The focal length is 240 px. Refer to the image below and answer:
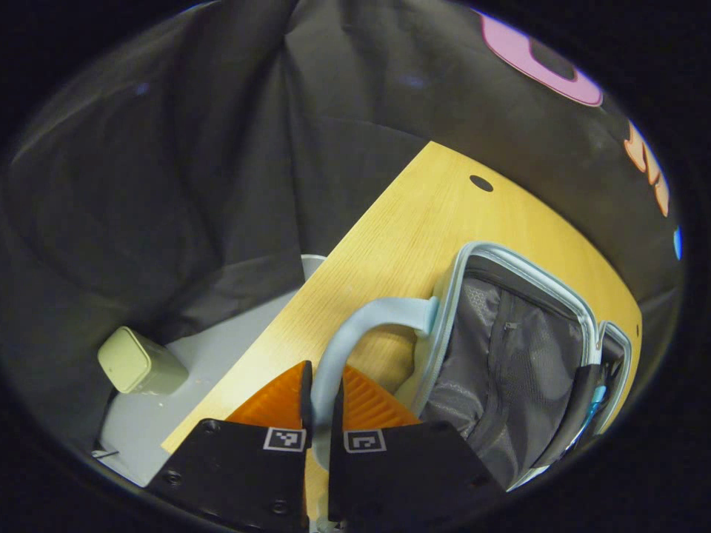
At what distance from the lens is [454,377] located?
0.152 metres

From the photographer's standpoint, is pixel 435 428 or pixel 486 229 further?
pixel 486 229

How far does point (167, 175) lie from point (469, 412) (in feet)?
1.847

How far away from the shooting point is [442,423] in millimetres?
68

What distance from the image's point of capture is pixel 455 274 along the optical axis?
157 mm

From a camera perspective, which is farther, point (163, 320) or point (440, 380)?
point (163, 320)

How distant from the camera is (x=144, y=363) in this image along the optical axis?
357 mm

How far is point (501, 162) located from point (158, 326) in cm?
102.5

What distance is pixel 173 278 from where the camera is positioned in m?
0.454

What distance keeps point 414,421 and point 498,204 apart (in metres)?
0.419

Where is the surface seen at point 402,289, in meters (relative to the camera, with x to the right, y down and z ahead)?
(0.046, 0.025, 0.224)

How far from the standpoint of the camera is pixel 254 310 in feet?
2.400

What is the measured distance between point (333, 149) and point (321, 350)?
1.815 feet

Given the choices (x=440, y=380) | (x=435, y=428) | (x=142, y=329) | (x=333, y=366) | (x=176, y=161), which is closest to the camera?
(x=435, y=428)

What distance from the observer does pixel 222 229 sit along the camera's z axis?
1.671 feet

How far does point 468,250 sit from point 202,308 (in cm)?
70.2

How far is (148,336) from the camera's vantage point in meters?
0.476

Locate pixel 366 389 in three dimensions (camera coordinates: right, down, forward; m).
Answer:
(0.007, 0.071, 0.107)

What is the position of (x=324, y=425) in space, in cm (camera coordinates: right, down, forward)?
(-1.2, 8.8, 9.0)

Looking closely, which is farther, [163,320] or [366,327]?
[163,320]

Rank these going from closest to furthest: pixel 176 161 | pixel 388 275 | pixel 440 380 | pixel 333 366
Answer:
1. pixel 333 366
2. pixel 440 380
3. pixel 388 275
4. pixel 176 161

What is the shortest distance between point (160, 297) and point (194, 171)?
14.43 inches

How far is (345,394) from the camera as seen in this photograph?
0.335ft
